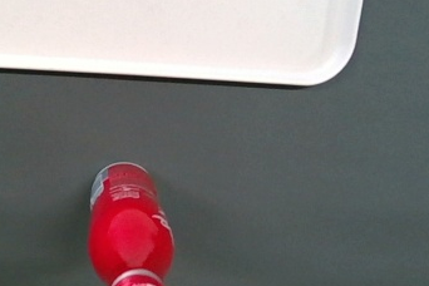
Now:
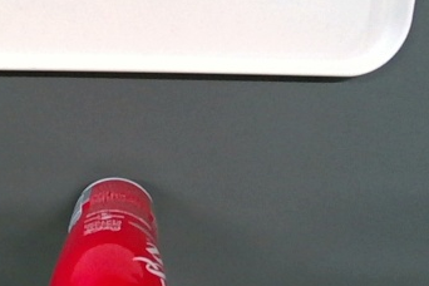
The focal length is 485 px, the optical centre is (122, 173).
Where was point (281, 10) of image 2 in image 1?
[253, 30]
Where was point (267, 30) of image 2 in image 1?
[242, 46]
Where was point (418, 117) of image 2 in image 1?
[361, 120]
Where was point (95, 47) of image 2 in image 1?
[102, 53]
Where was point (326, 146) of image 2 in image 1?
[287, 141]
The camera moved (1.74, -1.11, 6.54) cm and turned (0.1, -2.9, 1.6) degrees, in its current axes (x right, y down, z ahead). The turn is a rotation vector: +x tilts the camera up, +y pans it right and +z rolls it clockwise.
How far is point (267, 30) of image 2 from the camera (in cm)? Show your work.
Match in image 1: (242, 46)
Lens distortion: small
Without the rotation = (242, 46) rotated by (-0.1, 2.9, -1.6) degrees = (265, 41)
Shift in y = 41 - 30 = 11 px
Pixels from centre = 41 - 173 = -132 px
Depth = (focal length * move down - pixels from centre * move ahead) / shift = (485 * (-1.11) - (-132) * 6.54) / 11 = (-538.35 - (-863.28)) / 11 = 324.93 / 11 = 29.5 cm
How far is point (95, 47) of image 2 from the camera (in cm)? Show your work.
Match in image 1: (102, 53)
Lens distortion: small
Without the rotation = (102, 53) rotated by (-0.1, 2.9, -1.6) degrees = (123, 54)
Shift in x = 123 - 95 = 28 px
Pixels from centre = 123 - 122 = 1 px
Depth = (focal length * move right - pixels from centre * move ahead) / shift = (485 * 1.74 - 1 * 6.54) / 28 = (843.9 - 6.54) / 28 = 837.36 / 28 = 29.9 cm
